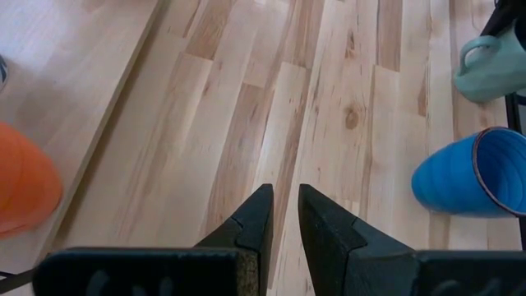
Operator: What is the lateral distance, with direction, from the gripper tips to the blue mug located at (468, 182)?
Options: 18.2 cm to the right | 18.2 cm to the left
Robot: 18.2 cm to the right
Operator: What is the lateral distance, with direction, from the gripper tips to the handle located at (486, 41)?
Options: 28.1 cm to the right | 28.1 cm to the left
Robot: 28.1 cm to the right
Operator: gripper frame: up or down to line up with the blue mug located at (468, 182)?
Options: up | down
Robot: down
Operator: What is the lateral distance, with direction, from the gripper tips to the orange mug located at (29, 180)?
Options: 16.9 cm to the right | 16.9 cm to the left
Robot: 16.9 cm to the left
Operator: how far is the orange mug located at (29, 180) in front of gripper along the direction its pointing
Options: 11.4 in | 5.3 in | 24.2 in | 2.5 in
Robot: 2.5 in
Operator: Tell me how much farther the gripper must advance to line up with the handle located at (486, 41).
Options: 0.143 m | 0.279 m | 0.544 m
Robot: 0.279 m
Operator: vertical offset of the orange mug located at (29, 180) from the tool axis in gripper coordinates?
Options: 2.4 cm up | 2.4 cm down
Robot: 2.4 cm down
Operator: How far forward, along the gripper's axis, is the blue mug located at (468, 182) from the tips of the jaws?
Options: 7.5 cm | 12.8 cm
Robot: 12.8 cm
